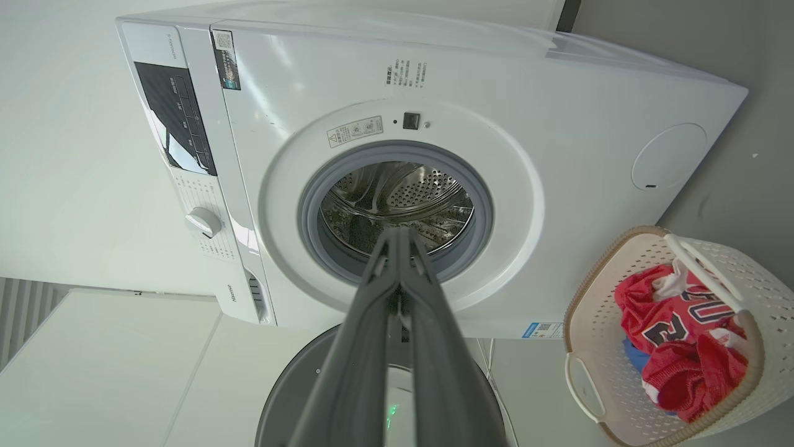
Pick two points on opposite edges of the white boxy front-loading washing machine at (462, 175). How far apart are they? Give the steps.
Real size ≈ 81.9 cm
Opposite edges: (163, 157), (680, 189)
Size in pixels = sqrt((680 - 163)^2 + (189 - 157)^2) = 518 px
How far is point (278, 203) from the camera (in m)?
0.507
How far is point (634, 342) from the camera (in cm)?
49.3
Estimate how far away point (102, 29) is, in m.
0.824
